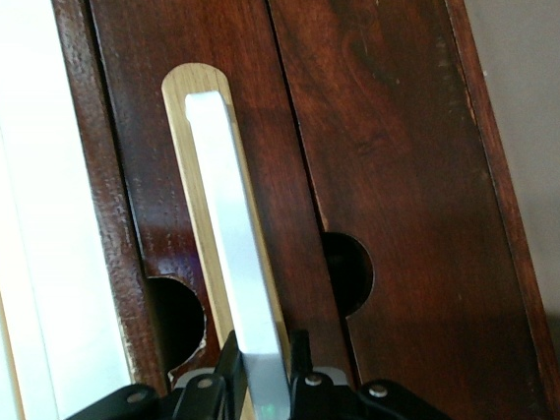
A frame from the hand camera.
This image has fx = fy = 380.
**Seen from the camera, which is farther off, point 19,260 or point 435,200?**
point 435,200

**Estimate the distance from the camera to the white bar handle seen at 230,234. Answer in meters. No need to be exact.**
around 0.15 m

**Point 286,58 or point 12,262: which one is farther away from the camera?**
point 286,58

**How far off is point 291,80 from whoever took this picture (meters)? No need to be exact.**
around 0.19 m

**Depth reading at point 339,128 (meters)? No need to be exact.**
around 0.19 m

**the depth at point 8,224 (meters)? No need to be exact.**
around 0.16 m

